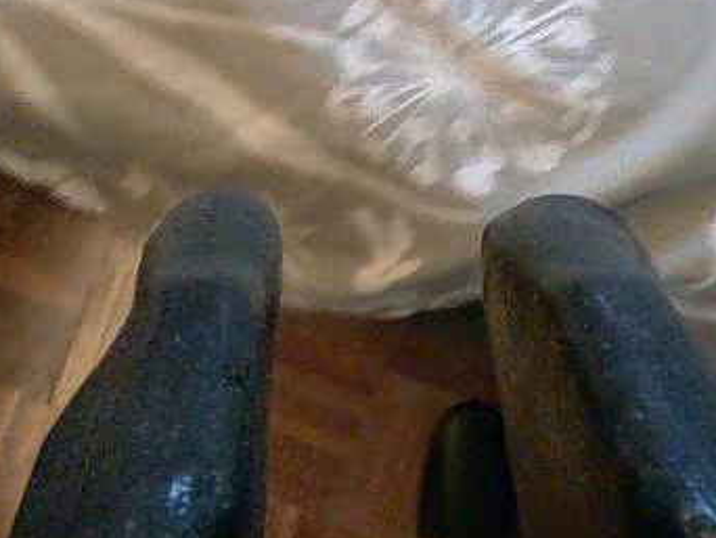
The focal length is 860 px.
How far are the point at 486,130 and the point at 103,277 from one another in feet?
1.74

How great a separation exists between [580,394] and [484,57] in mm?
198

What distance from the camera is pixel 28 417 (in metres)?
0.71

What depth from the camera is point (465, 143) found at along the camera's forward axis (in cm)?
25.7

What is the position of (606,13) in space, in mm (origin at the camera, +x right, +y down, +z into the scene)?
(74, -77, 249)

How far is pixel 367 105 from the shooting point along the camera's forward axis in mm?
260

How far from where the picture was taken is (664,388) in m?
0.07

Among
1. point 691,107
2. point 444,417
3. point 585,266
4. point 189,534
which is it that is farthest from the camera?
point 444,417

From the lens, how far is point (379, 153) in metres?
0.26

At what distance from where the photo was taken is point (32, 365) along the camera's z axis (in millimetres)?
716

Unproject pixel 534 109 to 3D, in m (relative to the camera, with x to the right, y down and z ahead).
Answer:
(0.053, -0.048, 0.252)

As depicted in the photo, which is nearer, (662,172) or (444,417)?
(662,172)

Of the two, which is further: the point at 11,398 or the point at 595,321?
the point at 11,398

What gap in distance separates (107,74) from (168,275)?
0.736ft

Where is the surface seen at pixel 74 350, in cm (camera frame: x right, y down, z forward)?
(-24.2, 6.8, 71.4)

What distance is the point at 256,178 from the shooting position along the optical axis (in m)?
0.29

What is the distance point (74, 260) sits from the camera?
72.0 cm

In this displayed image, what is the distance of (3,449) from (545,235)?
716 millimetres

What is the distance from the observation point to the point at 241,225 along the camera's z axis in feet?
0.30

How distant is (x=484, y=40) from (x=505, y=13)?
1.0cm

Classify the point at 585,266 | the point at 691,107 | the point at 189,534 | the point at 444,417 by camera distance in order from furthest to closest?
1. the point at 444,417
2. the point at 691,107
3. the point at 585,266
4. the point at 189,534

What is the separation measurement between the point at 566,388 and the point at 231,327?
29 mm

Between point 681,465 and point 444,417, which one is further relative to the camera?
point 444,417
